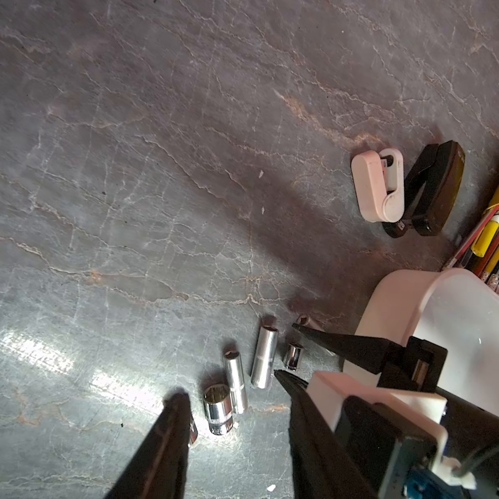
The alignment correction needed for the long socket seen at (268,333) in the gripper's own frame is 2.7 cm right and 9.2 cm down.
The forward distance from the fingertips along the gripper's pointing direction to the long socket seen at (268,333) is 13.1 cm.
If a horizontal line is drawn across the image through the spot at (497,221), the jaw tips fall below it.
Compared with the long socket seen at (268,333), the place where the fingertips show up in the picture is lower.
